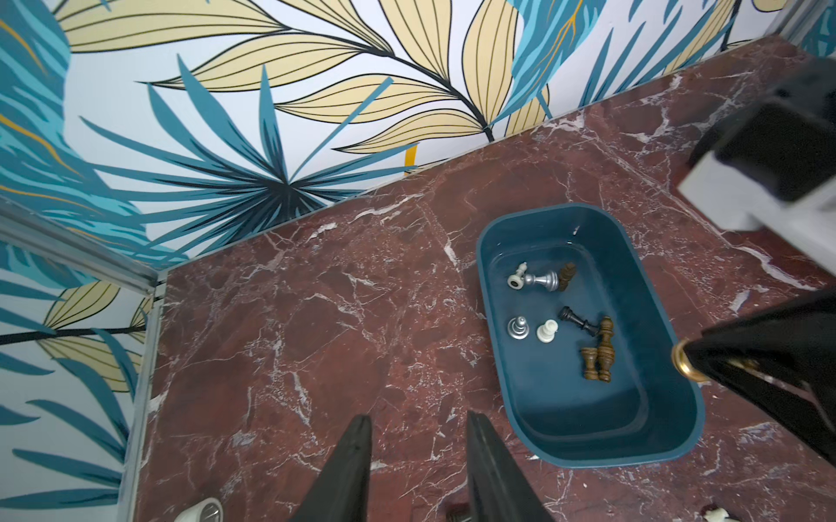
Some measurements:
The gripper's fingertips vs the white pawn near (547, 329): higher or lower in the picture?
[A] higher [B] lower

B

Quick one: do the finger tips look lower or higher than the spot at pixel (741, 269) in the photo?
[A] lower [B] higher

A

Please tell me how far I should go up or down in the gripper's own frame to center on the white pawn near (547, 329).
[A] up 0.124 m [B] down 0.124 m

B

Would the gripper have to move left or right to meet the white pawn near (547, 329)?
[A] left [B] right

B

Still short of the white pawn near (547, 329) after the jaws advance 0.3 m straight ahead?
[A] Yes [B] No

B

